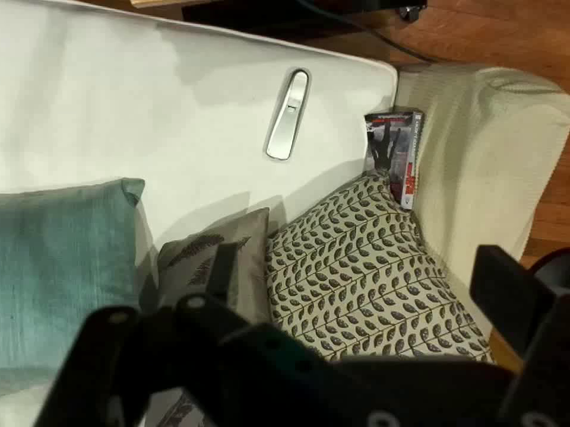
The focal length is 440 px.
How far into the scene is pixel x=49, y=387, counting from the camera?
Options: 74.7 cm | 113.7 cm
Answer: 74.7 cm
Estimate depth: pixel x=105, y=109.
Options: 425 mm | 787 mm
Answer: 787 mm
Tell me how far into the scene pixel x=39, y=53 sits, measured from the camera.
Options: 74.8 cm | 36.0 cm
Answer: 74.8 cm
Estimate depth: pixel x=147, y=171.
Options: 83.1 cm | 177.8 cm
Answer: 83.1 cm
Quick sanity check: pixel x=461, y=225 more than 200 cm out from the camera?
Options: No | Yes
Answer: No
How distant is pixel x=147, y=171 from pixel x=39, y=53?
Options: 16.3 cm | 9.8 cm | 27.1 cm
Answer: 27.1 cm
